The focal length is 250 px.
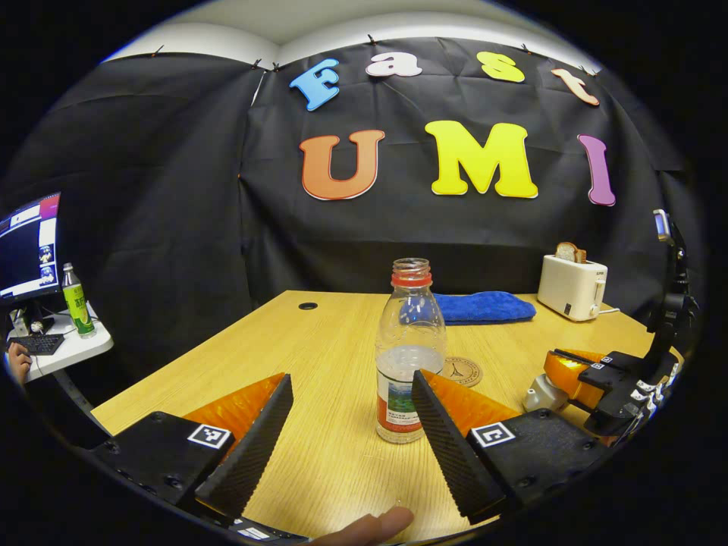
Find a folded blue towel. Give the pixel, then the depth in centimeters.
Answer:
(485, 305), 54.0 centimeters

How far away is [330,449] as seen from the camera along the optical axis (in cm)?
18.8

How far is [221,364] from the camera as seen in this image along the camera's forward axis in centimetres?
33.7

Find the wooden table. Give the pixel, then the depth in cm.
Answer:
(328, 334), 48.2 cm

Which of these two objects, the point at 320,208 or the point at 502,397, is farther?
the point at 320,208

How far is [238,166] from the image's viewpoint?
0.74 meters

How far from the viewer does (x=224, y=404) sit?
88 mm

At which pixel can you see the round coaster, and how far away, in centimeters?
(462, 371), 33.1 centimeters

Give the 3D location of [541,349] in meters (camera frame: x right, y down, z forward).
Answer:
(0.351, 0.169, 0.354)

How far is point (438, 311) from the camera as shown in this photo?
16.9 centimetres

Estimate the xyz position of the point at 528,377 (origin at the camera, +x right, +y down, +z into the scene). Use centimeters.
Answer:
(26.6, 18.8, 28.5)

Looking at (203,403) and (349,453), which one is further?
(203,403)

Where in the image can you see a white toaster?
(572,287)

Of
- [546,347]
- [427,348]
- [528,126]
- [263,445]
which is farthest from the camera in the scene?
[528,126]

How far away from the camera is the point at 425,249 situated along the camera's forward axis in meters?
0.70

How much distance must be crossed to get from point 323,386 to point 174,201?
0.75 meters

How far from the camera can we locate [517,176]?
0.58 m

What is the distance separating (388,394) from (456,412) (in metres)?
0.10

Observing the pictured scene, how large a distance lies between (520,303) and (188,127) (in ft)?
3.97

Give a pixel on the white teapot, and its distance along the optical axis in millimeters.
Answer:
(541,393), 184 millimeters

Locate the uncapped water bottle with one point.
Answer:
[410,352]

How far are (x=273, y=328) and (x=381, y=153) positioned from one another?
67.3cm

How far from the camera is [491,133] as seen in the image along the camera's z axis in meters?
0.57
